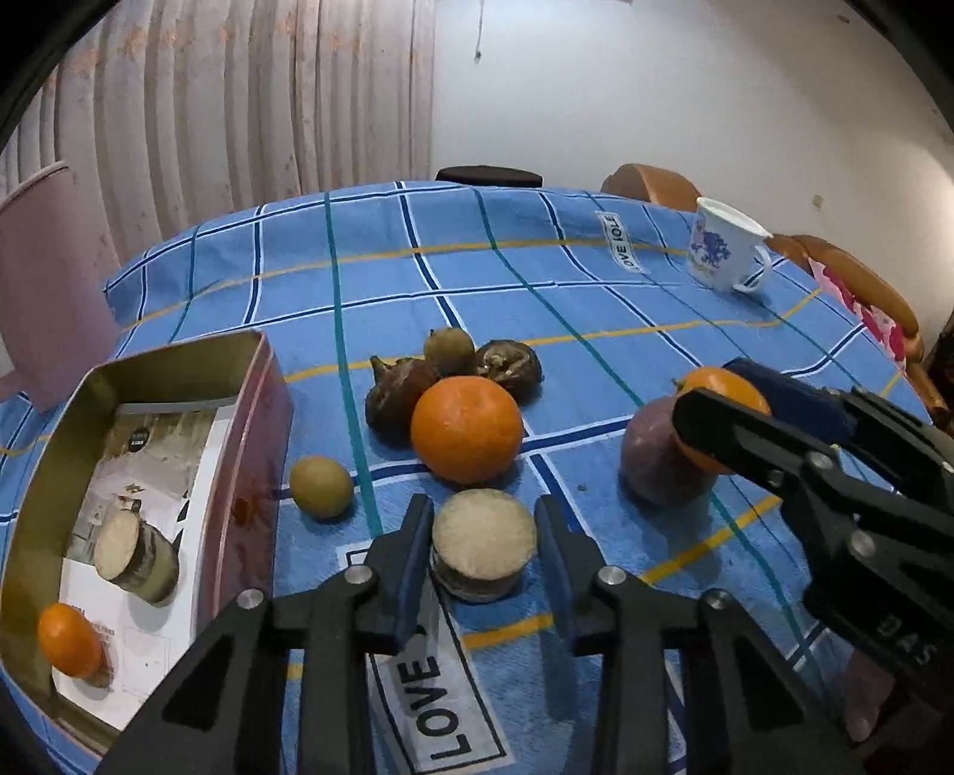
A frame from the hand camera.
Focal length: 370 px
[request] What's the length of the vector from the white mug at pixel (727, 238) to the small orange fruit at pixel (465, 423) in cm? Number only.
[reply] 38.7
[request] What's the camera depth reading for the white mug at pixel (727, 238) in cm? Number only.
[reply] 31.1
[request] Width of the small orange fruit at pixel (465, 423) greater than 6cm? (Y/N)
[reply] N
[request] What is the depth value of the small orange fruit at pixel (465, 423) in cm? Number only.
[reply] 14.1
